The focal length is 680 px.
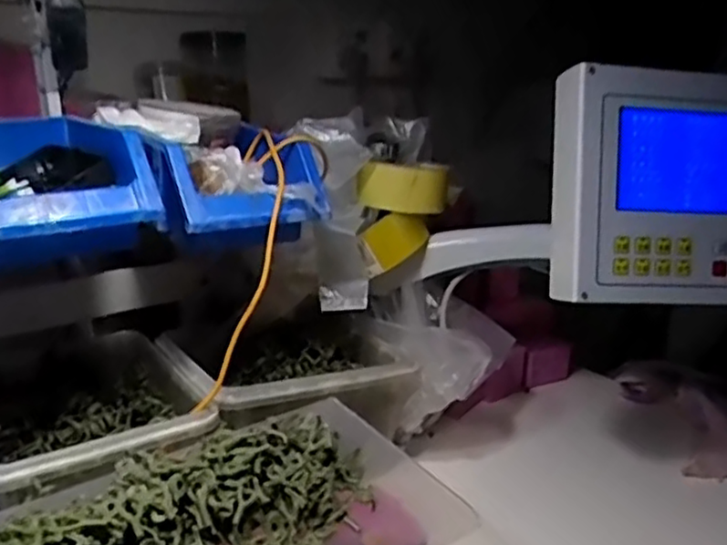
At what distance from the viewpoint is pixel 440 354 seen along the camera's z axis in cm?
62.6

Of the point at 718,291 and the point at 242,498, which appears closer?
the point at 242,498

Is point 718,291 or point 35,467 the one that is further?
point 718,291

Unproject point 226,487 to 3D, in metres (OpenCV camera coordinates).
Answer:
(-0.079, 0.124, 0.392)

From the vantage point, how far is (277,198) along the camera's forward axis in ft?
1.663

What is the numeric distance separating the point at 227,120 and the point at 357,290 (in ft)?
0.599

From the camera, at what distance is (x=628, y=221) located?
52.7 cm

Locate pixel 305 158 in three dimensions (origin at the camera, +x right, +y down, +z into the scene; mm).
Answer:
(-47, -92, 543)

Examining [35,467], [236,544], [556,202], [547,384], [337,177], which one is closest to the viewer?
[236,544]

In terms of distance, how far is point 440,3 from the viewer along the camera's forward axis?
1071 millimetres

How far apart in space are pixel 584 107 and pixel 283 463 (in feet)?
1.092

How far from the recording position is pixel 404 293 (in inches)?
26.60

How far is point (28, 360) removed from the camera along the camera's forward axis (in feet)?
1.939

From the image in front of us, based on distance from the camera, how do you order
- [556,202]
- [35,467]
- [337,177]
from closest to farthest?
[35,467] < [556,202] < [337,177]

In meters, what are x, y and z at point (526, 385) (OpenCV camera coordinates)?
(0.199, 0.138, 0.827)

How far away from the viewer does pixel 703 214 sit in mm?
539

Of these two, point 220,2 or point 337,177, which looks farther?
point 220,2

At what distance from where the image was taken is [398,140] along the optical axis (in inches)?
26.08

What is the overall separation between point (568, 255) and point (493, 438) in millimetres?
273

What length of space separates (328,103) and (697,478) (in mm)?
693

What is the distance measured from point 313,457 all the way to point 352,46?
2.246 ft

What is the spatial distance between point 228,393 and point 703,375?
759mm

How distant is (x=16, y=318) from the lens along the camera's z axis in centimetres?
57.3
